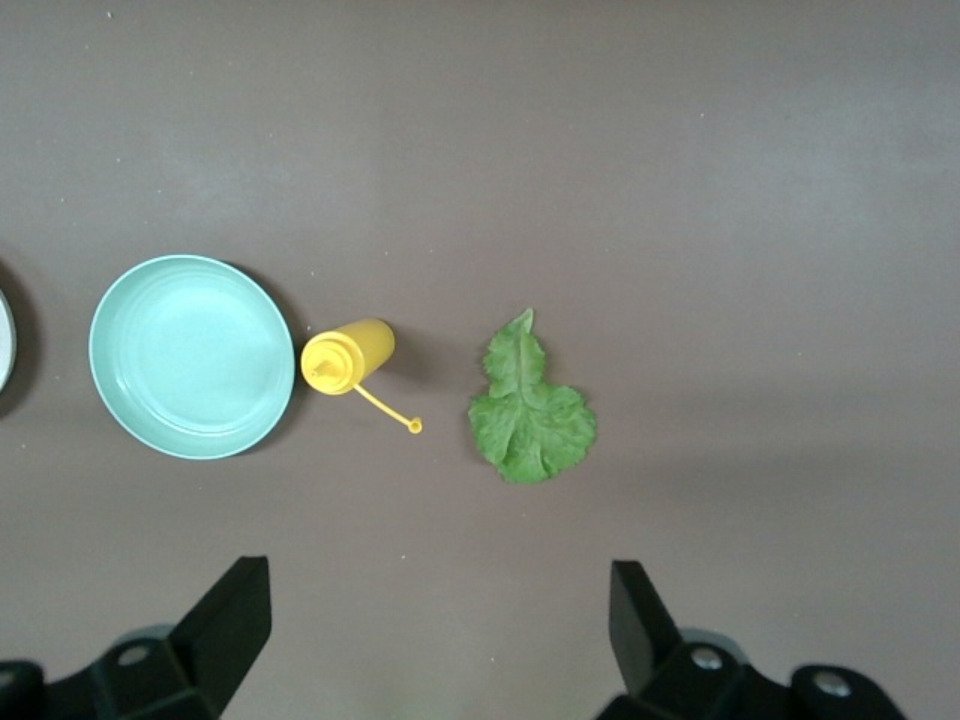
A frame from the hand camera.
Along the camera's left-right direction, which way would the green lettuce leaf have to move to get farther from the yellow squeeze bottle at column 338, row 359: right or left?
right

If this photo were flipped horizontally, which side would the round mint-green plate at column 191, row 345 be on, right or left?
right

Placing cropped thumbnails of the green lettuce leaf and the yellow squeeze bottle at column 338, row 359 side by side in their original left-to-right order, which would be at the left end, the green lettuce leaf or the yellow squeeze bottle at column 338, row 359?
the yellow squeeze bottle

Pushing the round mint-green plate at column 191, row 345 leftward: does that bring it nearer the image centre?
no

